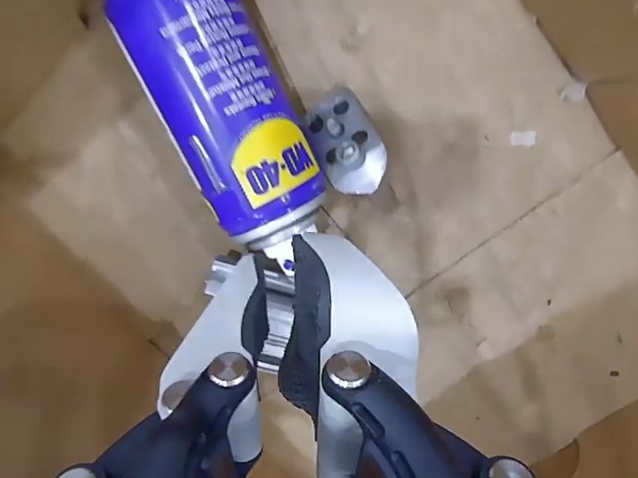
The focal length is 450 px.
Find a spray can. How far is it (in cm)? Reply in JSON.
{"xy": [185, 31], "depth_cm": 13.4}
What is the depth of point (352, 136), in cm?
16.3
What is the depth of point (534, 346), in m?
0.203
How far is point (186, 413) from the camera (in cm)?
8.0
